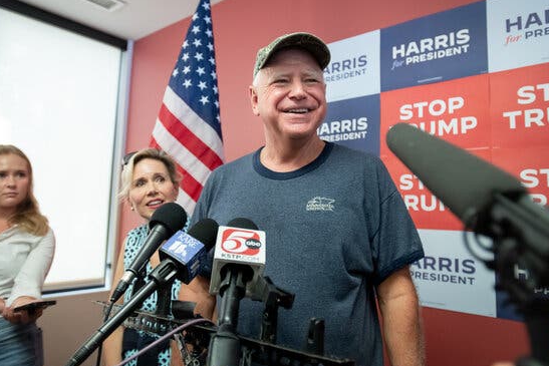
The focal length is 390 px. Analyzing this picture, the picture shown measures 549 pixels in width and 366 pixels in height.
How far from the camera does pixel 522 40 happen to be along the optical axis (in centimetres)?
168

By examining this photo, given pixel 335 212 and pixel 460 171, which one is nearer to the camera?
pixel 460 171

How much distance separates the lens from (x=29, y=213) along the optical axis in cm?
196

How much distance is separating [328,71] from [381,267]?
5.17ft

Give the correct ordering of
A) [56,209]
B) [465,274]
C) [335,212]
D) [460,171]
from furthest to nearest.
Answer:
[56,209] → [465,274] → [335,212] → [460,171]

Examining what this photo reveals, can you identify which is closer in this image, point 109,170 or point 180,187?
point 180,187

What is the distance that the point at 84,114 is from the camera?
364 cm

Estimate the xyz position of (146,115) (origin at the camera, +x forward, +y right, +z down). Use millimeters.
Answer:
(3714, -1232, -645)

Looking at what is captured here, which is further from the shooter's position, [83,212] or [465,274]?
[83,212]

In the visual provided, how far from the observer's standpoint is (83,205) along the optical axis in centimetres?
360

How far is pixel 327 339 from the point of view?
38.7 inches

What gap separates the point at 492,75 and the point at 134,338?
6.09ft

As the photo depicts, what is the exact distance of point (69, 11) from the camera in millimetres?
3382

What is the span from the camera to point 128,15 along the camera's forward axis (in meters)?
3.41

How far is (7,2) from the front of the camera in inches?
124

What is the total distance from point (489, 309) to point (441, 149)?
158 centimetres

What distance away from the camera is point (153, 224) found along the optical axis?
0.84 meters

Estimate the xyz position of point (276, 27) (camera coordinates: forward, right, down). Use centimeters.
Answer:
(272, 1, -109)

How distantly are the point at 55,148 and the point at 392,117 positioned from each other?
292 cm

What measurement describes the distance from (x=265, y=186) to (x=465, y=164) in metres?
0.81

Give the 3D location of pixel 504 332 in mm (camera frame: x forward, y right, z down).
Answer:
(1658, 955, 622)

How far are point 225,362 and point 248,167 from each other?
773 millimetres

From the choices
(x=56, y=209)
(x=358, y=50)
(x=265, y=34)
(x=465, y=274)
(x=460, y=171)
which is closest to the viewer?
(x=460, y=171)
